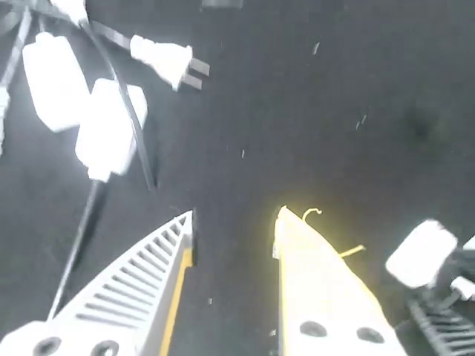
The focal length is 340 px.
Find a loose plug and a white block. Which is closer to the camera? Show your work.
Loose plug: at (162, 60), depth ≈ 21.8 cm
White block: at (112, 130), depth ≈ 19.3 cm
Compare the depths: 19.3 < 21.8
Closer: white block
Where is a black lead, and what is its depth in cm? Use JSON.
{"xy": [138, 141], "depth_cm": 19.5}
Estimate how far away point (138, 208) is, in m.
0.204
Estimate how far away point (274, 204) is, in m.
0.213
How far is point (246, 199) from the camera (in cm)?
21.2
